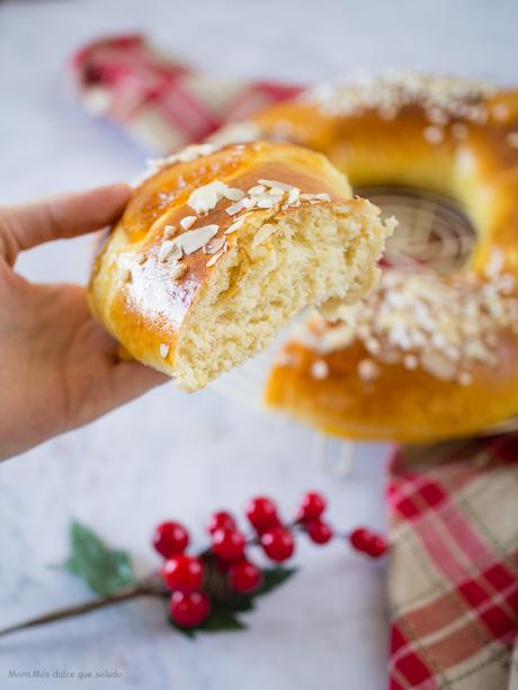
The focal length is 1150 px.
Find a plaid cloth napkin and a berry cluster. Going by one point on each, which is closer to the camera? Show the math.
Plaid cloth napkin: pixel (162, 93), depth ≈ 75.5 cm
Berry cluster: pixel (232, 553), depth ≈ 49.5 cm
Depths: 49.5 < 75.5
Closer to the camera: berry cluster
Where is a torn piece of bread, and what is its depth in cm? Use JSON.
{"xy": [231, 256], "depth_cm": 41.5}
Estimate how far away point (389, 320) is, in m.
0.56
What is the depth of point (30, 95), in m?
0.82
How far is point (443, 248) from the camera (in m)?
0.67
